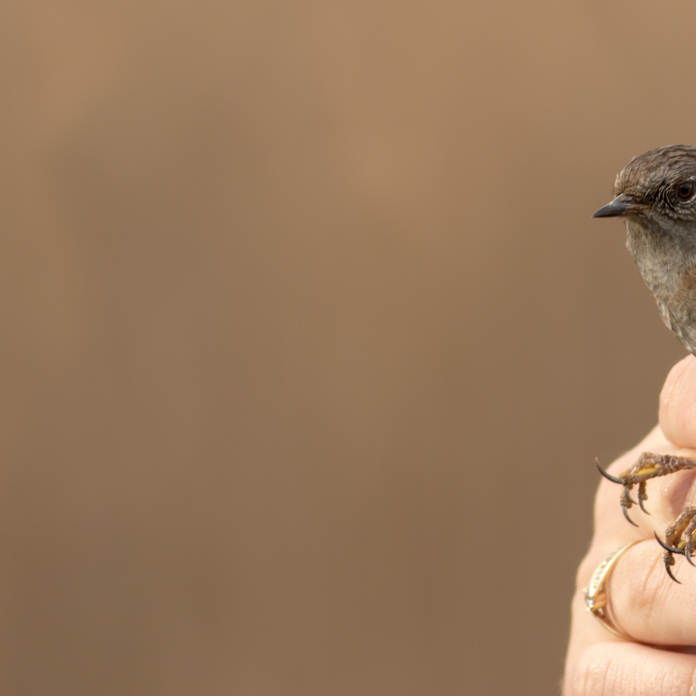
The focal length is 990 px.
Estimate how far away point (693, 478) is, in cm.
20.0
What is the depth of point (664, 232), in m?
0.190
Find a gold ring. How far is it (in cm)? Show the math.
Pixel: (601, 593)
Endpoints: (602, 626), (614, 549)
Size in the image = √((614 − 602)² + (626 − 549)²) = 78 px
Physical size ≈ 1.6 cm
Distance = focal length × physical size / size in the image = 990 × 1.6 / 78 = 20.3 cm
